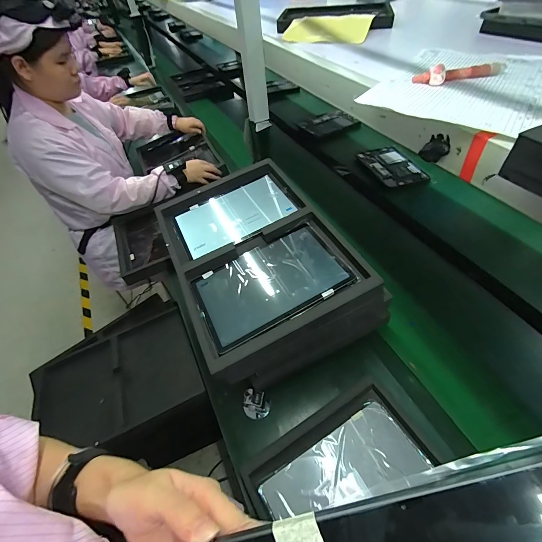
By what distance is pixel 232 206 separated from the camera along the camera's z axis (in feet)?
2.26

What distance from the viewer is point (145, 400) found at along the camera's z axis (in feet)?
2.43

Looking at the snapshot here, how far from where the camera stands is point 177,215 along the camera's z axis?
67.1 cm

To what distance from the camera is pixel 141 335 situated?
0.87m

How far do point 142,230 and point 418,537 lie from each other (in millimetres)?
1003

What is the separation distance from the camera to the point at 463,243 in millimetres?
1099

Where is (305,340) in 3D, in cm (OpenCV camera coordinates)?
(5.6, 11.1, 47.4)

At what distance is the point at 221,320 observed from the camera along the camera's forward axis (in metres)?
0.49

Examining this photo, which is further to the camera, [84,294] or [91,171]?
[84,294]

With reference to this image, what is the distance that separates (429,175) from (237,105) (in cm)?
131.2

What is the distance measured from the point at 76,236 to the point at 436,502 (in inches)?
52.42

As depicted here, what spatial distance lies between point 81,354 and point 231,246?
633 mm

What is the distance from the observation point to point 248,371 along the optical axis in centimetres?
46.9

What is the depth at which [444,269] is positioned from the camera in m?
0.89

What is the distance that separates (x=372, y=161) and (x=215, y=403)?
1.01 metres

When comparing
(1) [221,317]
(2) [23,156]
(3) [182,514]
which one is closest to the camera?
(3) [182,514]

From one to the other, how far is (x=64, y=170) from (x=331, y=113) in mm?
1144

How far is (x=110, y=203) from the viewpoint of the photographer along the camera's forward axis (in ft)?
3.06

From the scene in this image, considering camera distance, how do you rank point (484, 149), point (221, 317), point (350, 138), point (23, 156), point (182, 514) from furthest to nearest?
point (350, 138), point (23, 156), point (221, 317), point (484, 149), point (182, 514)

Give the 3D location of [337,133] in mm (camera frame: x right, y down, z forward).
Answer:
(296, -606, 1313)

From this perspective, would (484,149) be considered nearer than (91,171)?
Yes

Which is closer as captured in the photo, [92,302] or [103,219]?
[103,219]

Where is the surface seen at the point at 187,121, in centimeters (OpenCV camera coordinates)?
(-36.6, -65.3, 130.8)
